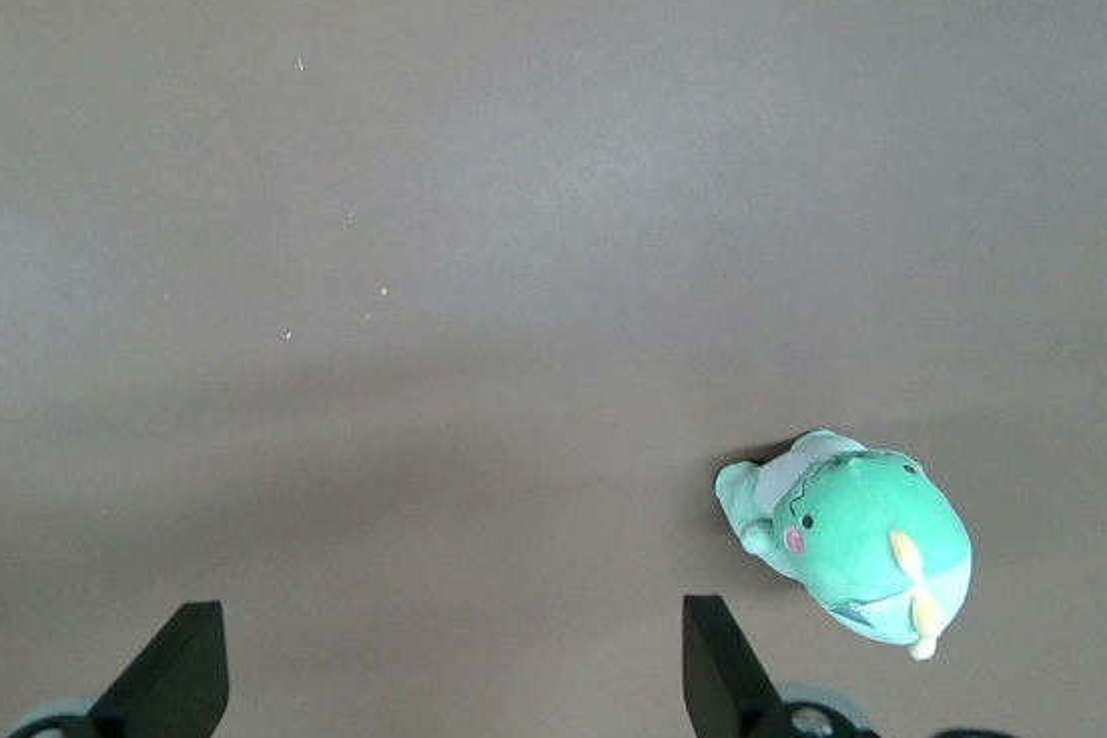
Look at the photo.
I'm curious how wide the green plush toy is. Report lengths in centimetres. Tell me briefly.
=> Around 10 cm, I'd say.
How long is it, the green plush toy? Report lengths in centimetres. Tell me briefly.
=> 15 cm or so.
